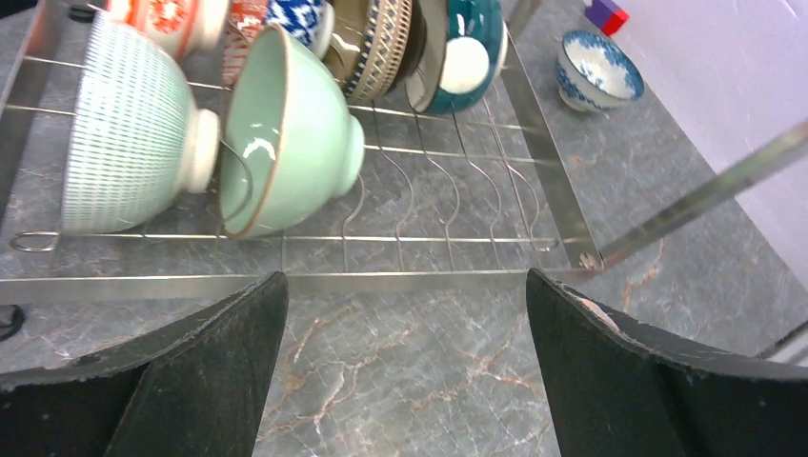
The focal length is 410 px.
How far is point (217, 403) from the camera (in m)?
0.095
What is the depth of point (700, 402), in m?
0.060
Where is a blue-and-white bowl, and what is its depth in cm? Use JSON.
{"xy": [584, 83], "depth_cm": 46.7}
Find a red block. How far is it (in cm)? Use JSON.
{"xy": [618, 18], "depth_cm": 66.1}
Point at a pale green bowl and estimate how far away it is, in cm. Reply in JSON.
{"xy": [292, 130], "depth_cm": 18.9}
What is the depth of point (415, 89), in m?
0.350
